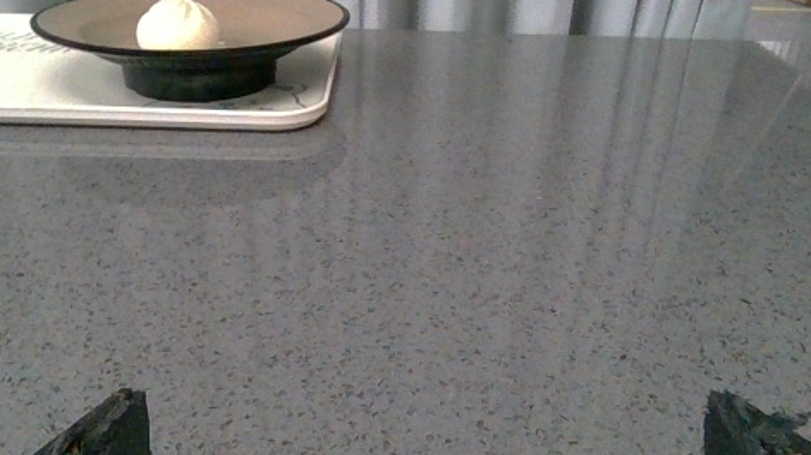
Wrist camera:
The left/right displacement of the bun at column 177, row 23 relative to the tool tip is 5.2 in to the left.
Only counting the approach direction, the bun at column 177, row 23 is forward of the fingertip plane by 15.9 in.
